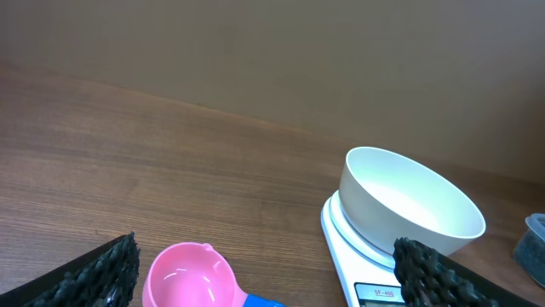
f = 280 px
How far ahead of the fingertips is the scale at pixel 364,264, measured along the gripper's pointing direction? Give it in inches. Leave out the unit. 5.9
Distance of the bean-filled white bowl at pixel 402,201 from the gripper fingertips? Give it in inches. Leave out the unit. 14.1
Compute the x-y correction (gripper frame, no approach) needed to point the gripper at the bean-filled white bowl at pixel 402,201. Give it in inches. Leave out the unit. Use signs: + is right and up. 7.4, -6.5
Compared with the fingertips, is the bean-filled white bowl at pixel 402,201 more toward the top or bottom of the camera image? top
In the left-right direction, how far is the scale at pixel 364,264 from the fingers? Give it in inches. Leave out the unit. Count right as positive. 4.0
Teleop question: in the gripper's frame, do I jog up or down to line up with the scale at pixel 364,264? down
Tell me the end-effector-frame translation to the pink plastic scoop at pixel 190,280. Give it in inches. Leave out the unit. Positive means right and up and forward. -2.8, -5.2, 3.8
